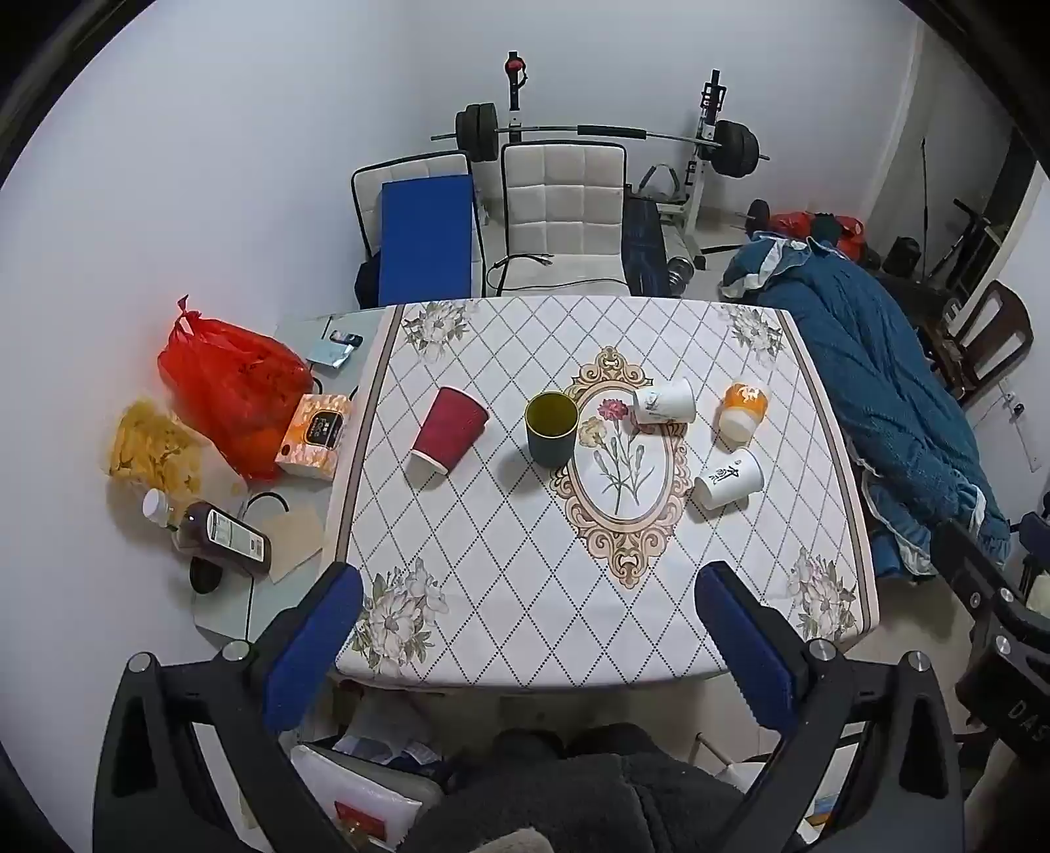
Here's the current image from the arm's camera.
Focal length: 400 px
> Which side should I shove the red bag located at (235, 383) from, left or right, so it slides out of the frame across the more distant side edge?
Left
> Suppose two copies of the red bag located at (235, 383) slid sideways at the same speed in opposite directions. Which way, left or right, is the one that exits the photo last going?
Right
